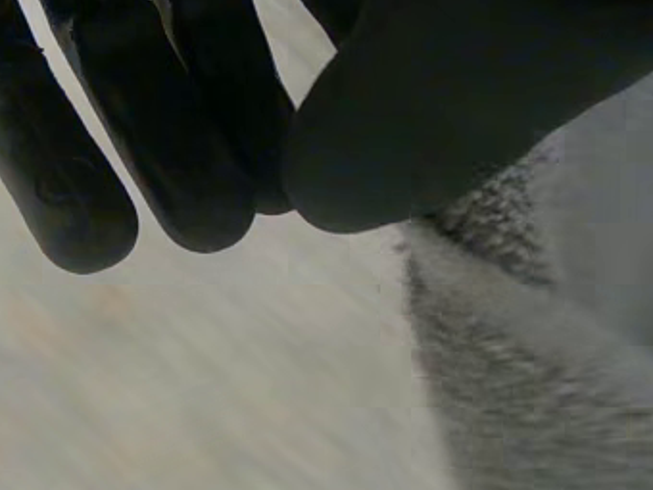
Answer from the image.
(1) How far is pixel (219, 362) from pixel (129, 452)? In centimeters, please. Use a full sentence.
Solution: Pixel (219, 362) and pixel (129, 452) are 9.3 centimeters apart.
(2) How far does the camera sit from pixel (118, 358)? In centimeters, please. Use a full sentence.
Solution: Pixel (118, 358) lies at roughly 55.3 centimeters from the camera.
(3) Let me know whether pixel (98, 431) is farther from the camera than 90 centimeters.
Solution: No.
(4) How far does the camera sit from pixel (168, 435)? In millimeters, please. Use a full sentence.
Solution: Pixel (168, 435) sits 550 millimeters from the camera.
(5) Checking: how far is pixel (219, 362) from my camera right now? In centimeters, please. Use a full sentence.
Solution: Measured from the camera, pixel (219, 362) is 56.2 centimeters away.
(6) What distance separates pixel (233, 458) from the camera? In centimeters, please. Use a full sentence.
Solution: The z-distance from the camera to pixel (233, 458) is 55.3 centimeters.
